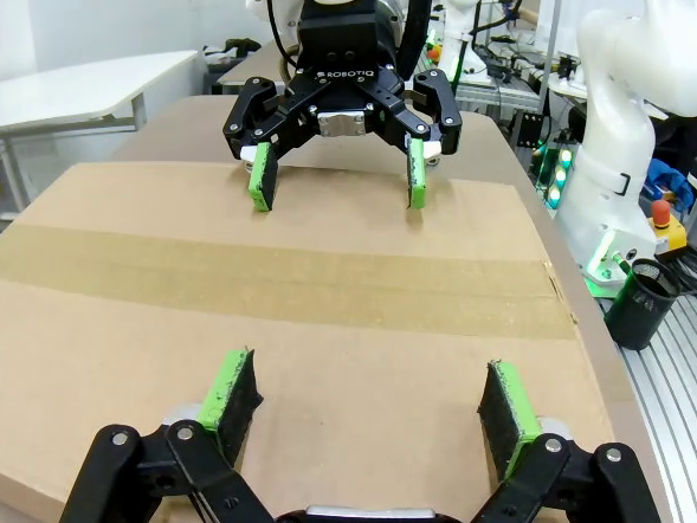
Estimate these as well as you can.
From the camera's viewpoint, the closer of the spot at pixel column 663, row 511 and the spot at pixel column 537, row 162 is the spot at pixel column 663, row 511.
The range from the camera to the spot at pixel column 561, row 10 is 131.1 centimeters.
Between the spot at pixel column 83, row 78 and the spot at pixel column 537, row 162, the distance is 179.8 centimeters.
